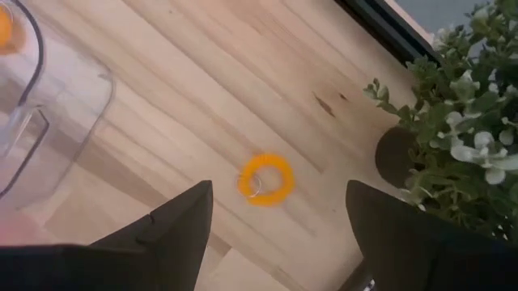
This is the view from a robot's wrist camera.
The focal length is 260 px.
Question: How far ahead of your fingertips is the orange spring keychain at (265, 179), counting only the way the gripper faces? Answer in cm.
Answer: 13.6

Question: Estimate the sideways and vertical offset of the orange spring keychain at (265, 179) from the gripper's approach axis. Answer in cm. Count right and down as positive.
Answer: (-0.2, 6.5)

